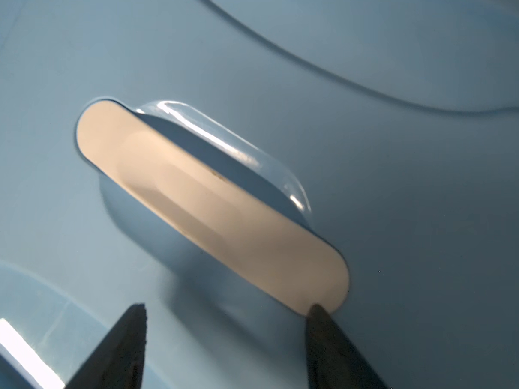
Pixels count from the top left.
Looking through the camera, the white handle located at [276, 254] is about 10 cm away.
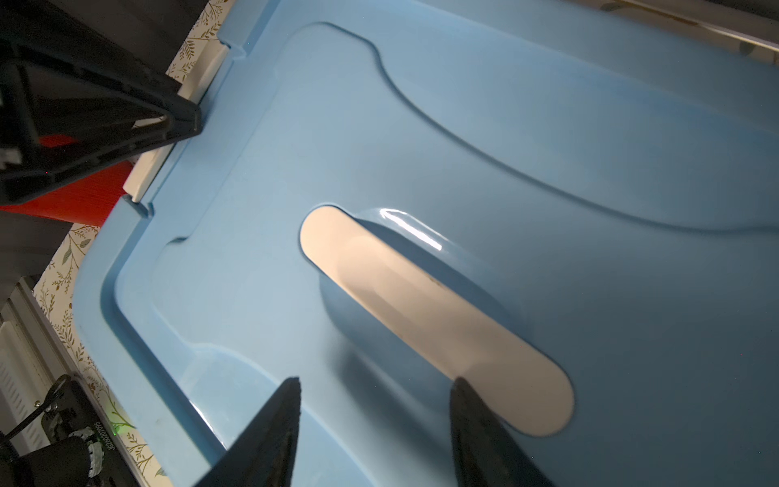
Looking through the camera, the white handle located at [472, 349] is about 10 cm away.
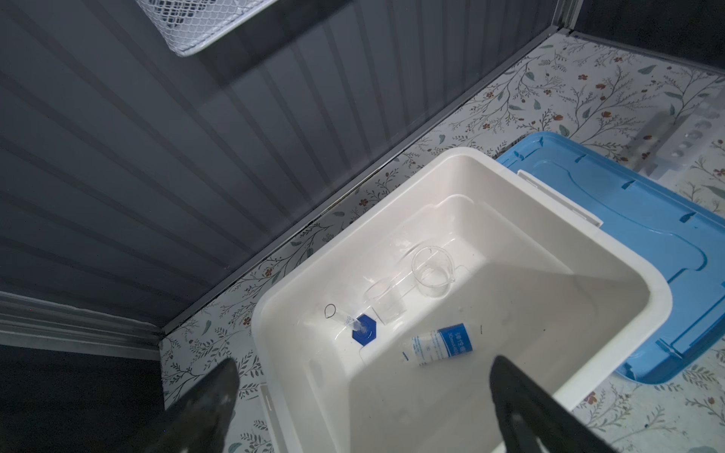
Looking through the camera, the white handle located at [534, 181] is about 29 cm away.
